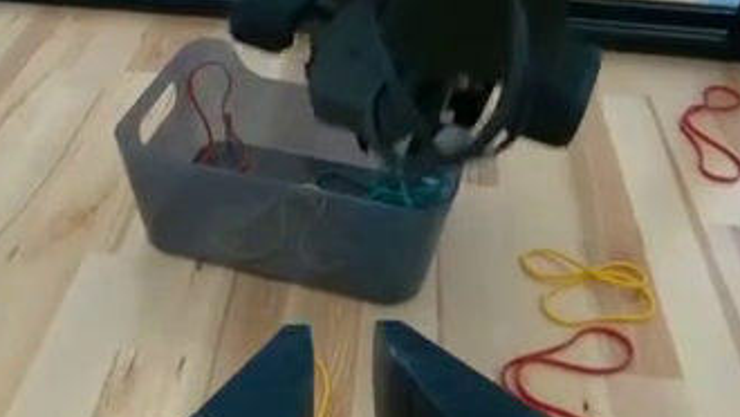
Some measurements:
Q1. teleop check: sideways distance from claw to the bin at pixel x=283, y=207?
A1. left 11 millimeters

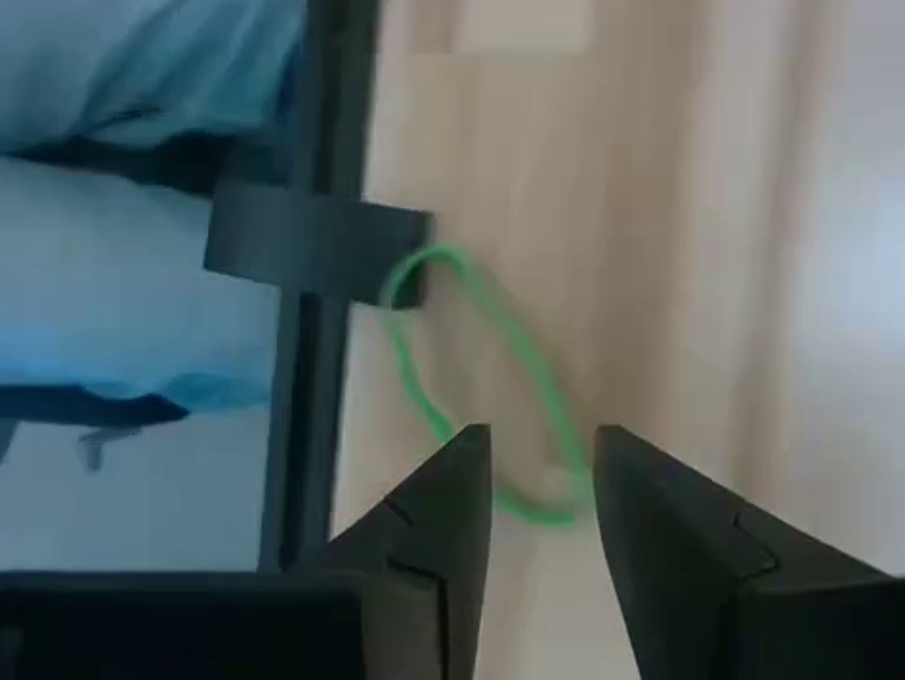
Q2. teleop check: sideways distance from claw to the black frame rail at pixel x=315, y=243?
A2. left 55 millimeters

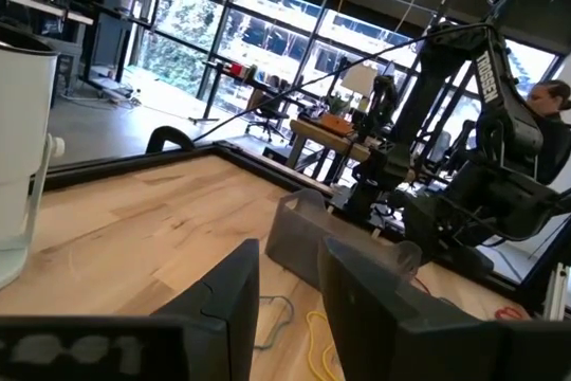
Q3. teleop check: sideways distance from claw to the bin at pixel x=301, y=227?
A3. right 41 millimeters

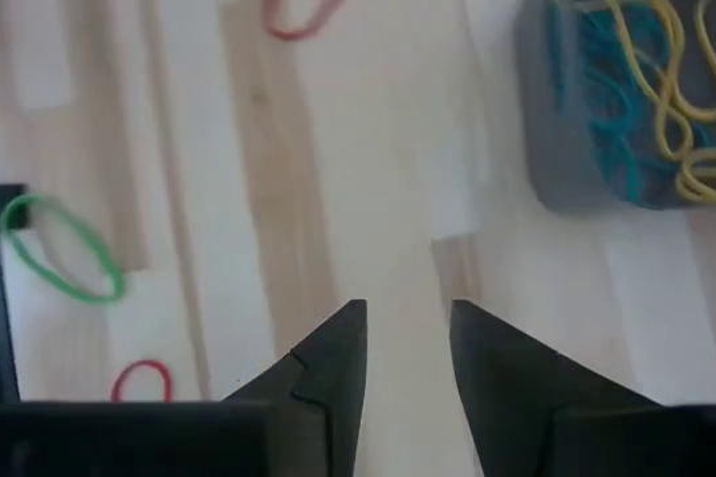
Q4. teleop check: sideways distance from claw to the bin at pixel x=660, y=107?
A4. right 140 millimeters

